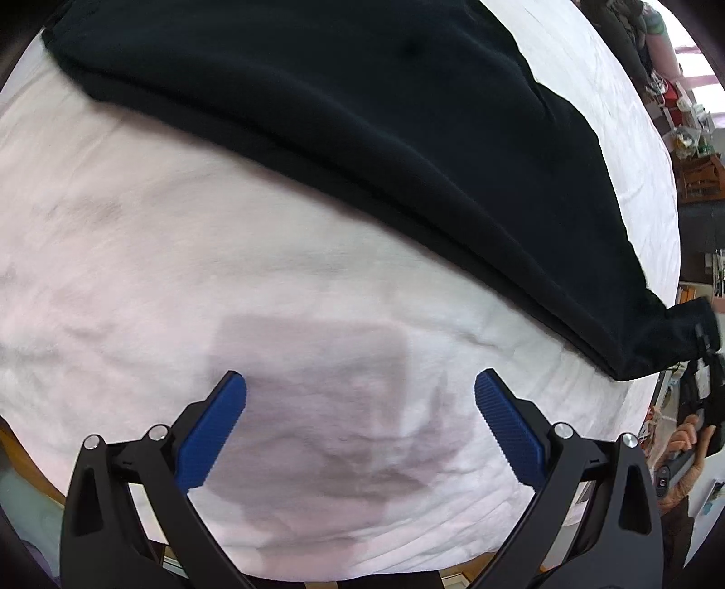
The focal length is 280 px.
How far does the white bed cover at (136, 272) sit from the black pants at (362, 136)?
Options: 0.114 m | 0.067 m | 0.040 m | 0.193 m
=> 0.114 m
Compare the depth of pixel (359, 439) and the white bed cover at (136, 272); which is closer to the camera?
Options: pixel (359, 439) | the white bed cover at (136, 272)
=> the white bed cover at (136, 272)
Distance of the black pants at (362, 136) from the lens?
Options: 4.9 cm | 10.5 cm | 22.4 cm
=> 10.5 cm
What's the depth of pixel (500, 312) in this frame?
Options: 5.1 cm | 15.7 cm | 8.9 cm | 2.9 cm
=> 15.7 cm
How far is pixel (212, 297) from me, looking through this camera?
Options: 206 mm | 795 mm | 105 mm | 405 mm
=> 105 mm
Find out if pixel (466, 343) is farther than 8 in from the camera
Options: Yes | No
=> No
